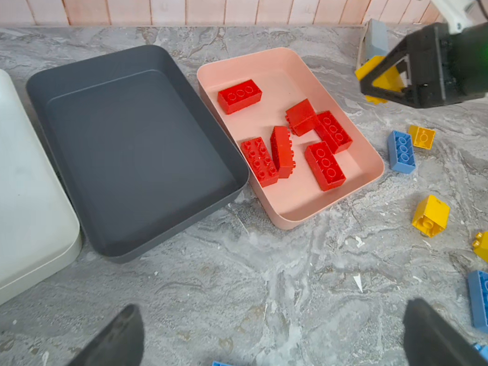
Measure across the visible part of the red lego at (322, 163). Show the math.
True size ≈ 6.8 cm
Opposite edges: (313, 144), (335, 187)
Apparent size = √((335 − 313)² + (187 − 144)²) = 48 px
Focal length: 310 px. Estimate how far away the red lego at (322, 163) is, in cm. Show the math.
Depth = focal length × true size / apparent size = 310 × 6.8 / 48 = 43.9 cm
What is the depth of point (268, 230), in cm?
39.4
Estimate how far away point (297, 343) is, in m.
0.330
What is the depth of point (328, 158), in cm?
45.6
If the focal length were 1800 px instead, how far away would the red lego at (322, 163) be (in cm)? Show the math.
Depth = focal length × true size / apparent size = 1800 × 6.8 / 48 = 255.0 cm
